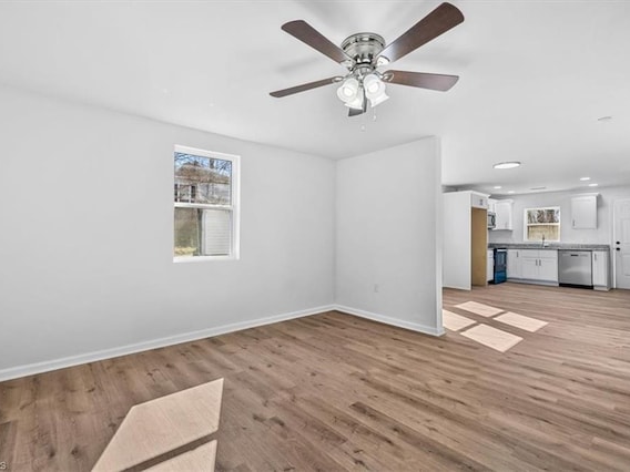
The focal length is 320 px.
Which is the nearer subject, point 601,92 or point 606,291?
point 601,92

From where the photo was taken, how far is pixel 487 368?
9.68 feet

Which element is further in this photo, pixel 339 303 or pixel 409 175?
pixel 339 303

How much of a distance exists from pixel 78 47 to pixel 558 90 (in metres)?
3.79

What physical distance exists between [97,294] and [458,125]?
427 centimetres

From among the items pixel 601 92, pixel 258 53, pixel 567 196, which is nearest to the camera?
pixel 258 53

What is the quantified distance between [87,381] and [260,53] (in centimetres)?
298

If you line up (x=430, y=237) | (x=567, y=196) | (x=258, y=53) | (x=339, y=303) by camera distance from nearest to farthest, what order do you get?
(x=258, y=53), (x=430, y=237), (x=339, y=303), (x=567, y=196)

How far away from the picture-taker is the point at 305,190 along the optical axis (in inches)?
193

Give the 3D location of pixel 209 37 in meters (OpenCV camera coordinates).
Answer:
(-0.69, -1.30, 2.06)

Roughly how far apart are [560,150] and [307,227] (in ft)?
12.7

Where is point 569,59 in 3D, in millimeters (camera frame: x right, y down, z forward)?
(1825, -1268, 2274)

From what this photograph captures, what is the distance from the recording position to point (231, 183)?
13.9 ft

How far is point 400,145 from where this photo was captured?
440 centimetres

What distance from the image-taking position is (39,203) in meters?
2.83

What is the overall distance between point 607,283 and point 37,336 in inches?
407

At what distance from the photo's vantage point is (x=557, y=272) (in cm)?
798

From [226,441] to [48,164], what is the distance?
2844 millimetres

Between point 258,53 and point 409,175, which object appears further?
point 409,175

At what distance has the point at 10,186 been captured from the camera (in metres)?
2.71

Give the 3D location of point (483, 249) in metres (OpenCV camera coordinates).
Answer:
(4.24, 0.35, 8.00)

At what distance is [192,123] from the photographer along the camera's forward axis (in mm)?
3577

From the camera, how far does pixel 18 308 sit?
273 centimetres
